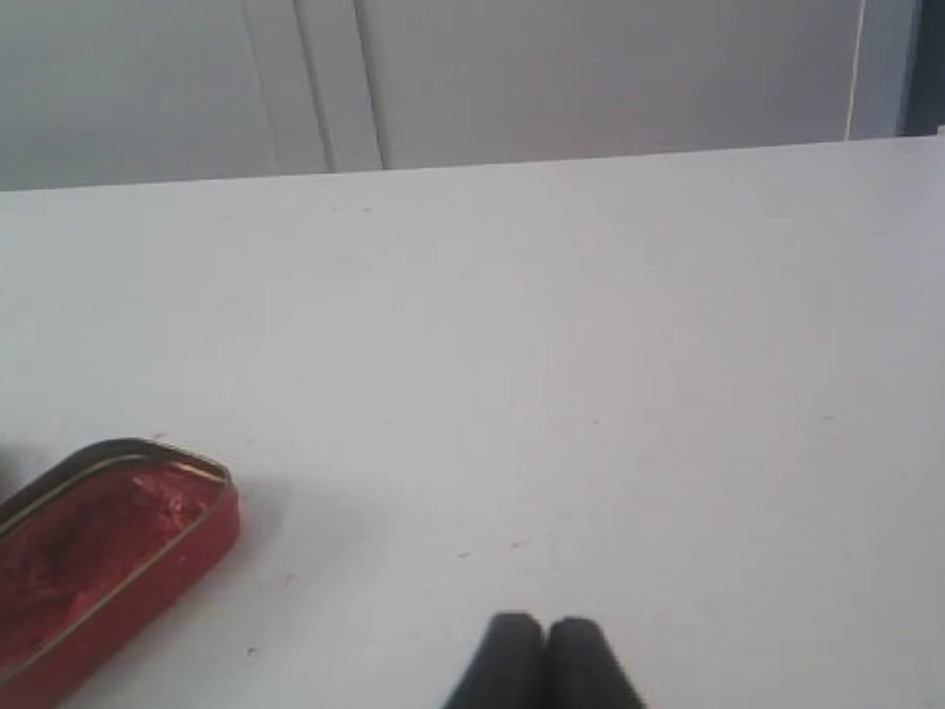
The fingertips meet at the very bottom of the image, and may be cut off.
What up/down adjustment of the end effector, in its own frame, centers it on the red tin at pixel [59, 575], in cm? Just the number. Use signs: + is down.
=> 10.7
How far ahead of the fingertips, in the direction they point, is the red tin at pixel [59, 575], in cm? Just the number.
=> 22.4
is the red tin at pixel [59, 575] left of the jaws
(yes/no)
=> yes
